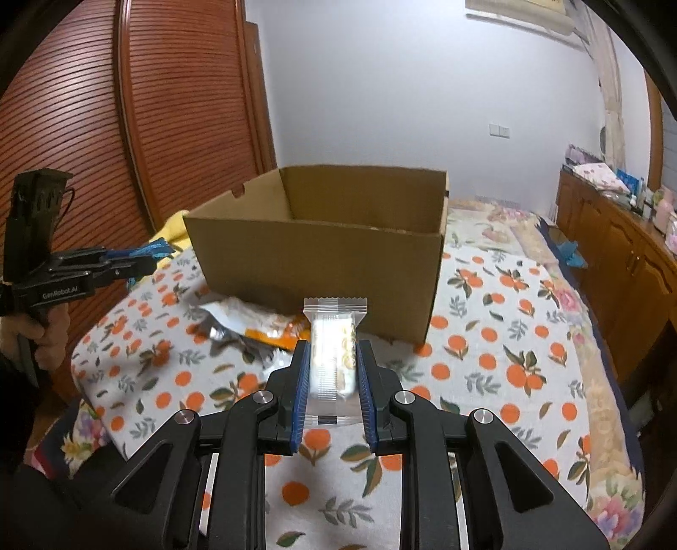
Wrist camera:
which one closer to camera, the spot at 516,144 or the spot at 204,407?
The spot at 204,407 is closest.
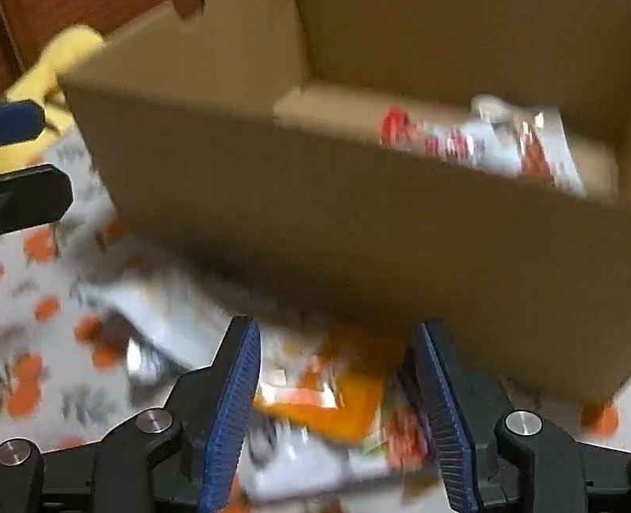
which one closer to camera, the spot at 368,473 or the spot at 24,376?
The spot at 368,473 is closest.
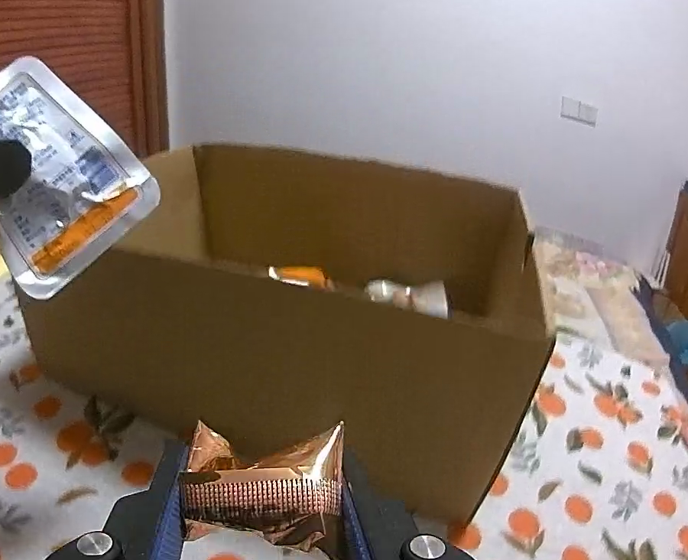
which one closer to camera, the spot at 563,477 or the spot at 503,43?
The spot at 563,477 is closest.
